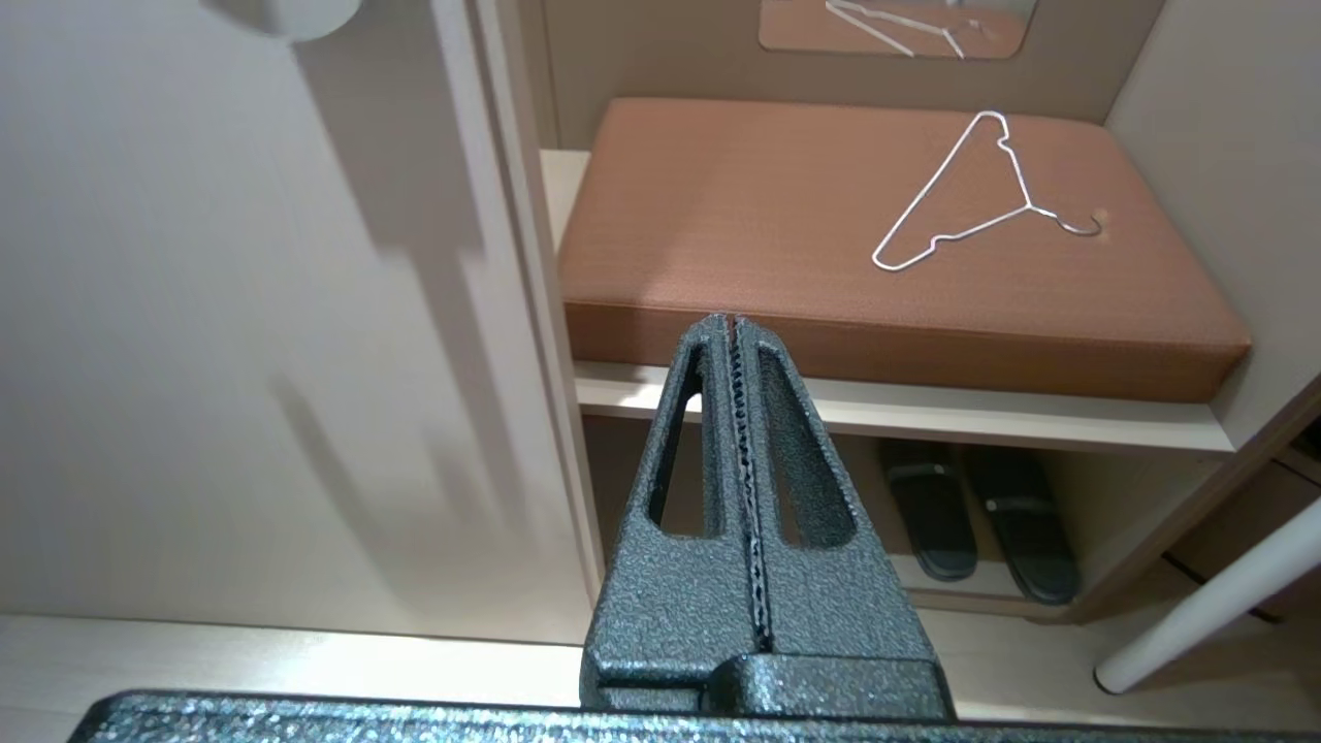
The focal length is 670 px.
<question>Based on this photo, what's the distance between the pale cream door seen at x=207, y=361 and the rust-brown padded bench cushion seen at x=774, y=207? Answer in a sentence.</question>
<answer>The rust-brown padded bench cushion seen at x=774, y=207 lies at a distance from the pale cream door seen at x=207, y=361 of about 574 millimeters.</answer>
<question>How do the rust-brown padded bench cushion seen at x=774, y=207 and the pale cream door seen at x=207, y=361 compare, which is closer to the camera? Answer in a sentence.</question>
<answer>Between the rust-brown padded bench cushion seen at x=774, y=207 and the pale cream door seen at x=207, y=361, the one more in the foreground is the pale cream door.</answer>
